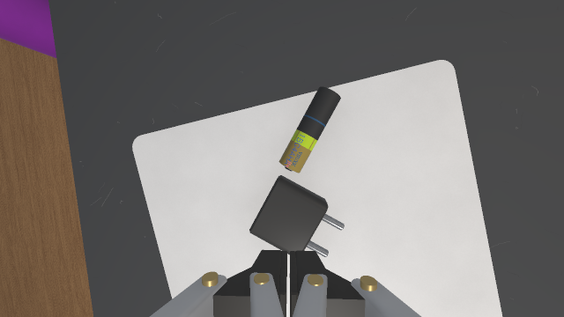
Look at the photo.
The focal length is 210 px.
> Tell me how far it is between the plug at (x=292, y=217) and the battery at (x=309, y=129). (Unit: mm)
50 mm
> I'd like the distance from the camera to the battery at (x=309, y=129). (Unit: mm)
119 mm
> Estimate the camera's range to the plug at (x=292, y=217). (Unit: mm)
119 mm
